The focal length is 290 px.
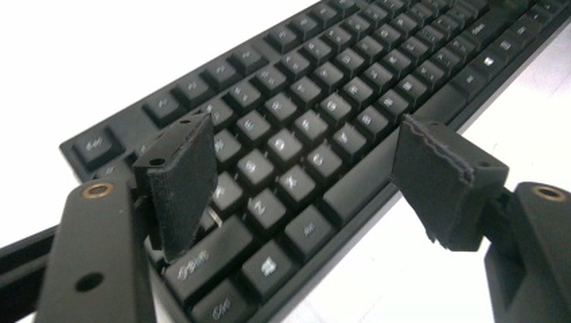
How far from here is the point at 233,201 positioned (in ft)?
0.434

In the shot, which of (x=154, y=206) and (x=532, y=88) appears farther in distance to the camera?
(x=532, y=88)

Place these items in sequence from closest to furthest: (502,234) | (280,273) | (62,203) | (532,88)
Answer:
1. (502,234)
2. (280,273)
3. (62,203)
4. (532,88)

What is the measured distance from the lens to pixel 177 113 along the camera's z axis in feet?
0.506

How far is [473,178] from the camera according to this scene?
73 millimetres

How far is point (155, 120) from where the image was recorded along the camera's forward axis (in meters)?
0.152

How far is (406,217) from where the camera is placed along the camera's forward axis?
0.152 metres

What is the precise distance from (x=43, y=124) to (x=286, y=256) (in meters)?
0.156

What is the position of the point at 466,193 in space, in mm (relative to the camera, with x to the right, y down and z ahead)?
(47, 8, 75)

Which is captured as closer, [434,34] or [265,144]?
[265,144]

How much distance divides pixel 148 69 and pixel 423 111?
0.563ft

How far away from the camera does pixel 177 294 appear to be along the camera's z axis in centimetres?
11.3

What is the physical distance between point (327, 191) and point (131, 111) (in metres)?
0.112

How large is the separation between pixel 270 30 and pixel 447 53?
0.377 ft

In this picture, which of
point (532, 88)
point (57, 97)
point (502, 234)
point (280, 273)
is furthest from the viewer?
point (532, 88)

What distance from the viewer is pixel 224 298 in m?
0.113

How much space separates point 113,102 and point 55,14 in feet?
0.331

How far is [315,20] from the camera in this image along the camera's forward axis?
0.196 meters

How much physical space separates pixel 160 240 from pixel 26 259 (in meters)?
0.028

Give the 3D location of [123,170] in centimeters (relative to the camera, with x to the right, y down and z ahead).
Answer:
(-7.5, 0.4, 13.5)

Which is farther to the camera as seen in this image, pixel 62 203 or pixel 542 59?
pixel 542 59

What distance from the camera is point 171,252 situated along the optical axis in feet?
0.266

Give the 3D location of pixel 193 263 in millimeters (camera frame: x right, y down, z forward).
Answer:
(-37, 42, 119)
